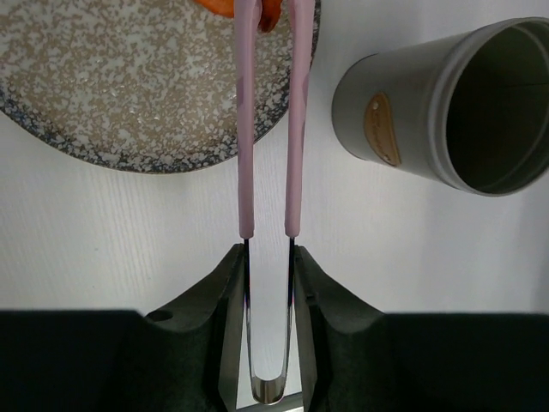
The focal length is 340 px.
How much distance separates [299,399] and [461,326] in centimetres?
46.0

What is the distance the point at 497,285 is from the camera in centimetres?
46.2

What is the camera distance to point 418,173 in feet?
0.77

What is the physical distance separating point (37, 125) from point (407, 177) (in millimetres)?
352

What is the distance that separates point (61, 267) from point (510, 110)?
0.40m

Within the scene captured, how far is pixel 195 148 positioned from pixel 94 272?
0.15 m

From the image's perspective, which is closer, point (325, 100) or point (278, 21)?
point (278, 21)

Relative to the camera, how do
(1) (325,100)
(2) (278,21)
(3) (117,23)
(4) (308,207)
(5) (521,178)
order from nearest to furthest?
(5) (521,178), (3) (117,23), (2) (278,21), (1) (325,100), (4) (308,207)

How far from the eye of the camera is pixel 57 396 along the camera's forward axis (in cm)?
3.0

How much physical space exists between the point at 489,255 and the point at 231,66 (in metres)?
0.40

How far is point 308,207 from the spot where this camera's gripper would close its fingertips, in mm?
208

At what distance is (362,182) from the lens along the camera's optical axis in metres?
0.36

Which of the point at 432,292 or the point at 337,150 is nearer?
the point at 337,150

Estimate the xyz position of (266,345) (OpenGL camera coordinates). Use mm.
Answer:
(-11, -160, -392)

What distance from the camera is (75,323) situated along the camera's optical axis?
0.111 ft

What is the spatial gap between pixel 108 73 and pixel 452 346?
303mm

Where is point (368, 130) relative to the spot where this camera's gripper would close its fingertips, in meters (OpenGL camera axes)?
(0.074, 0.081, -0.112)

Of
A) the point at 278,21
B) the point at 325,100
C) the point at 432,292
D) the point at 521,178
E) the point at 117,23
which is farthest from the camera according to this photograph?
the point at 432,292

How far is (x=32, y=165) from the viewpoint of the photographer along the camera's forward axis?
0.28m

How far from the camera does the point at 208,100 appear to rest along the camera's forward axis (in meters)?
0.29

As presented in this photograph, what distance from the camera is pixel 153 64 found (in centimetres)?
27.1

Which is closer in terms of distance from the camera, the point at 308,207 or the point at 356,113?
the point at 356,113

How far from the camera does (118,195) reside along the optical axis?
301 mm

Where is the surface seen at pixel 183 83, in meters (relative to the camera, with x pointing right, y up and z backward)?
(-0.078, 0.106, -0.281)

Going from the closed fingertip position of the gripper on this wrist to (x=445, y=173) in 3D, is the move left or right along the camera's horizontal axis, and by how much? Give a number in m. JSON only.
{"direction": "right", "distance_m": 0.104}

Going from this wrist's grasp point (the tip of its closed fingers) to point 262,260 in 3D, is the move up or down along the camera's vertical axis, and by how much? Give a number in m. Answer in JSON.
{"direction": "down", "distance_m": 0.035}

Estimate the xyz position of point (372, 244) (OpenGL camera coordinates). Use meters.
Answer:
(0.113, -0.041, -0.388)
